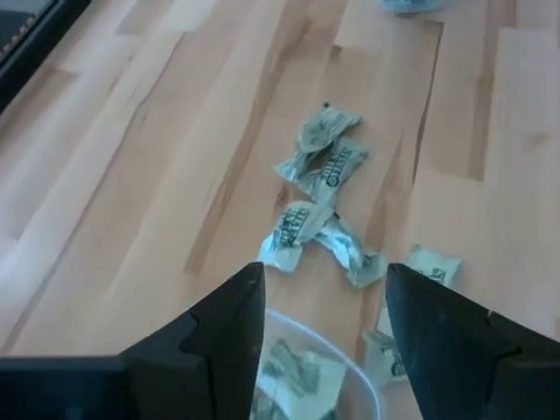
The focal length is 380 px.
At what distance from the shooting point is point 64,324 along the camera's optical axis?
0.797ft

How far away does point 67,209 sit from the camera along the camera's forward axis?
0.934 ft

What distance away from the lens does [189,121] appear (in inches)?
12.10

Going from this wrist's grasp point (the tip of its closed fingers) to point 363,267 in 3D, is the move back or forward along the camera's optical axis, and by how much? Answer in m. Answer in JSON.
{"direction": "forward", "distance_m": 0.107}

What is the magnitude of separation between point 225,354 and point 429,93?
0.275 m

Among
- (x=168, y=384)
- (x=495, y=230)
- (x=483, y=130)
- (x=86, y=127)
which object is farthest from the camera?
(x=86, y=127)

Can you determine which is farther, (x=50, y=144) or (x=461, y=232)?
(x=50, y=144)

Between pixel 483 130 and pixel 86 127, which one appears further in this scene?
pixel 86 127

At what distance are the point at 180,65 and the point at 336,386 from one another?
297 mm

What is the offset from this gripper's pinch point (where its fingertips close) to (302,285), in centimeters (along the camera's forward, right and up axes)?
(12.2, 0.0, -2.6)

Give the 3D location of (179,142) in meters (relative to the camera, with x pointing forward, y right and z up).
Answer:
(0.298, -0.079, 0.052)

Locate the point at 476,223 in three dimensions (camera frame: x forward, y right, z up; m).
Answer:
(0.232, 0.123, -0.008)

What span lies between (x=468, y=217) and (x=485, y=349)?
0.642ft

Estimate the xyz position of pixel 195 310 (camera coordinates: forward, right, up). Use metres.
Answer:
(0.075, -0.017, -0.020)

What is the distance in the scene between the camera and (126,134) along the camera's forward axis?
311 millimetres

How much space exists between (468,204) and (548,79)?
12.8 centimetres

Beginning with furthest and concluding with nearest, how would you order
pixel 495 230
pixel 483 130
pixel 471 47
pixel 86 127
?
pixel 86 127
pixel 471 47
pixel 483 130
pixel 495 230

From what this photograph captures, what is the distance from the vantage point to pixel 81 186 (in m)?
0.294

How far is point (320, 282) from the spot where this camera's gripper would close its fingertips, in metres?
0.124

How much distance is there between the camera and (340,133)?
272 millimetres

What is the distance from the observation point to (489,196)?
239 mm

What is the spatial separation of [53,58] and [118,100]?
10.4 centimetres

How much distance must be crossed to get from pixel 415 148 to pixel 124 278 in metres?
0.218

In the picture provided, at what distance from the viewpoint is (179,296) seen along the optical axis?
0.240 metres

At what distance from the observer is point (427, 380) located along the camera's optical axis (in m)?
0.080

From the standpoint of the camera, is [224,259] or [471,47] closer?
[224,259]

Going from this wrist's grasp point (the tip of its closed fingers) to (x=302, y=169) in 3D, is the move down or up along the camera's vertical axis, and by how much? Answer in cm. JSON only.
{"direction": "up", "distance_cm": 4.7}
